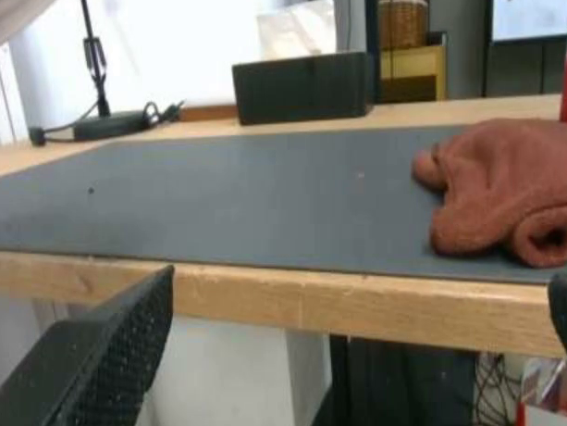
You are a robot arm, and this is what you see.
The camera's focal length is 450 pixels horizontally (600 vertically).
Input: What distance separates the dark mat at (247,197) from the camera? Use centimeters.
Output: 39.9 centimeters.
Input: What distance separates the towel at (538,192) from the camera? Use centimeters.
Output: 21.7 centimeters.
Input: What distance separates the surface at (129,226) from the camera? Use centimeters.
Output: 36.6 centimeters.
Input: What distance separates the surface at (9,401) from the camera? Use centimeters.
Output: 7.9 centimeters.
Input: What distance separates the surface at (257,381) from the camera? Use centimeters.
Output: 113.6 centimeters.
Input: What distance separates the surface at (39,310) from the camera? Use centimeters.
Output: 116.9 centimeters.
